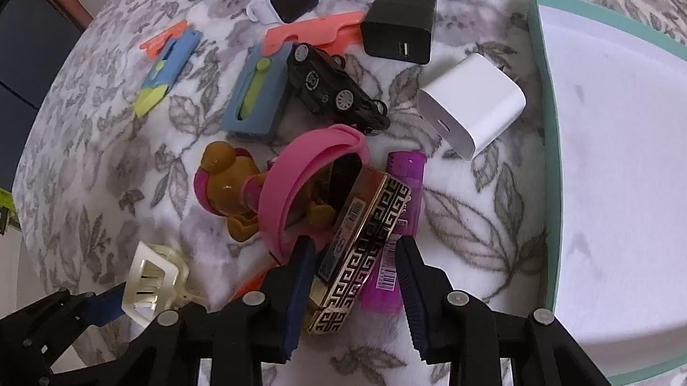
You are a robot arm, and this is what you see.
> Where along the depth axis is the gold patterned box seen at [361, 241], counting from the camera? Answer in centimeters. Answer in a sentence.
The estimated depth of the gold patterned box seen at [361, 241] from the camera is 11.7 cm.
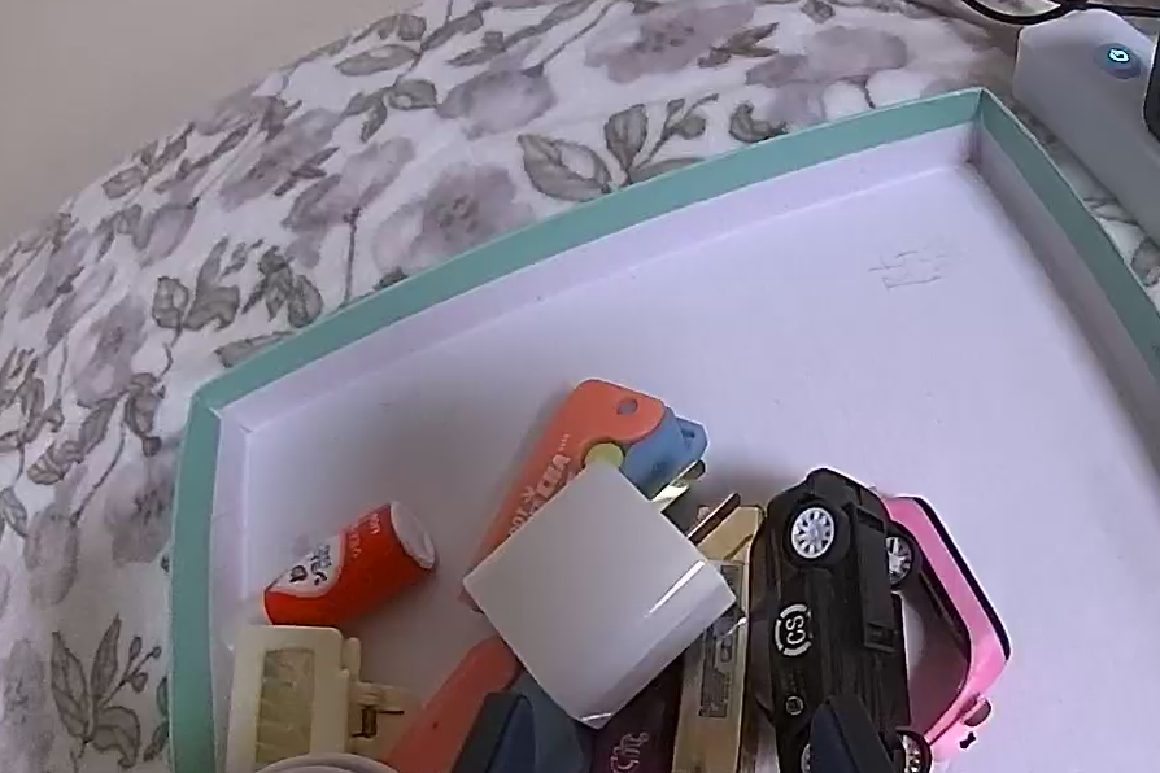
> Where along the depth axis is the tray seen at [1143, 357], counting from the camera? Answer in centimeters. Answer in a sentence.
The estimated depth of the tray seen at [1143, 357] from the camera is 18.1 cm.
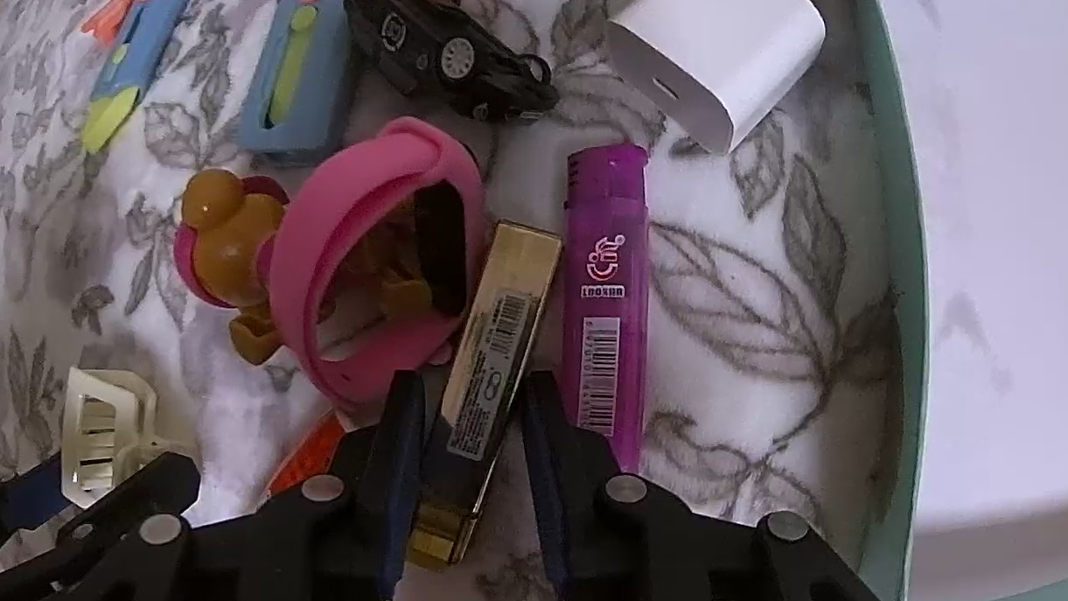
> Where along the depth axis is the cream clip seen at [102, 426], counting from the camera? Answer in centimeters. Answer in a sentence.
The estimated depth of the cream clip seen at [102, 426] from the camera is 15.0 cm.
